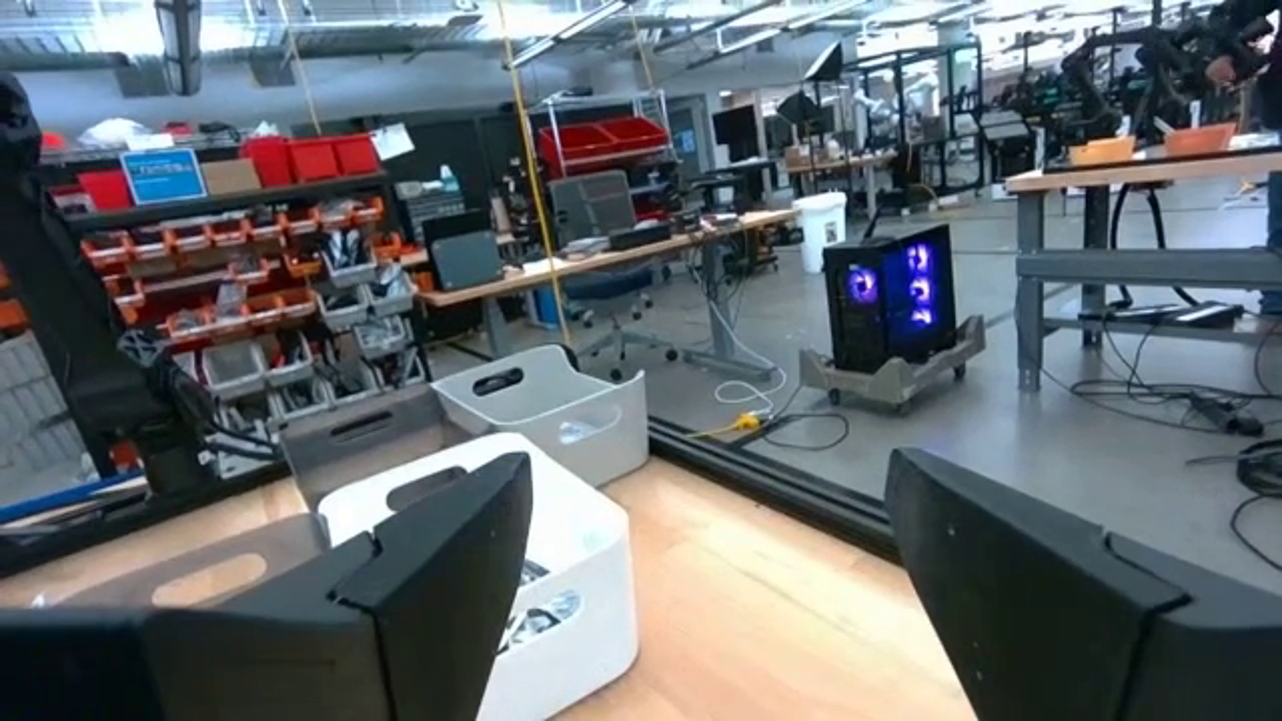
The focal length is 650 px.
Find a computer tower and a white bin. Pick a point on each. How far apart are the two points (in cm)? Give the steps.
Computer tower: pixel (888, 273), depth ≈ 247.5 cm
White bin: pixel (523, 393), depth ≈ 69.2 cm
Offset in the image plane ≈ 112.8 cm
Depth offset = 247.5 − 69.2 = 178.3 cm
Distance = √(offset in the image plane² + depth offset²) = √(112.8² + 178.3²) = 211.0 cm
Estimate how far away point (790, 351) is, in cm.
316.7
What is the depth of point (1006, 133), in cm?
395.6
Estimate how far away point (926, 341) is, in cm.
260.7
